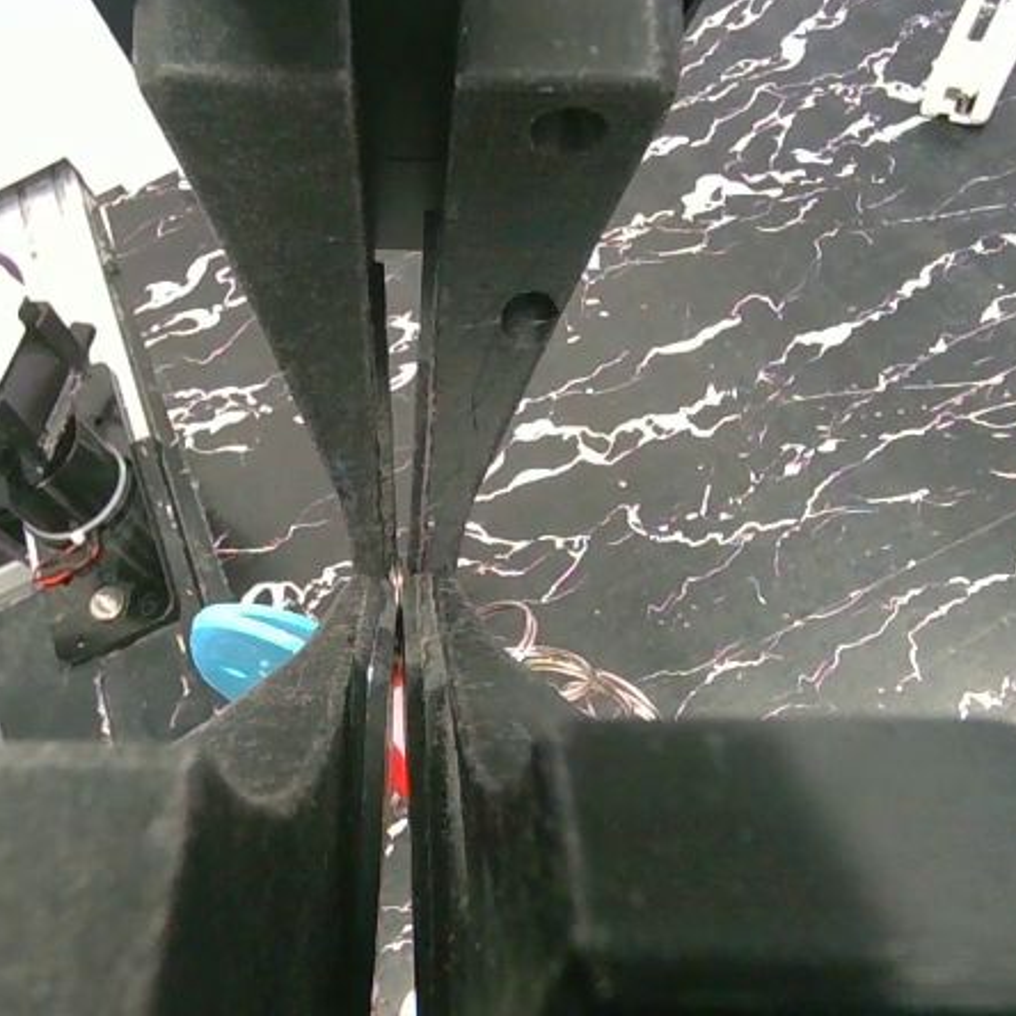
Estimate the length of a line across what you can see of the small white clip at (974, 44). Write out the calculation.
True span ≈ 4.2 cm
Opposite edges: (949, 32), (1015, 65)
Span in pixels = sqrt((1015 - 949)^2 + (65 - 32)^2) = 74 px
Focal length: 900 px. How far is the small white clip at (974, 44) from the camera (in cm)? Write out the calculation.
Distance from the camera = focal length * true span / span in pixels = 900 * 4.2 / 74 = 51.1 cm
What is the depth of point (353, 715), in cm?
9.1
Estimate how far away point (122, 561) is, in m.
0.496
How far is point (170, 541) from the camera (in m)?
0.497
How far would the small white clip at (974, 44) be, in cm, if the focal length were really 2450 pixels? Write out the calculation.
Distance from the camera = focal length * true span / span in pixels = 2450 * 4.2 / 74 = 139.1 cm
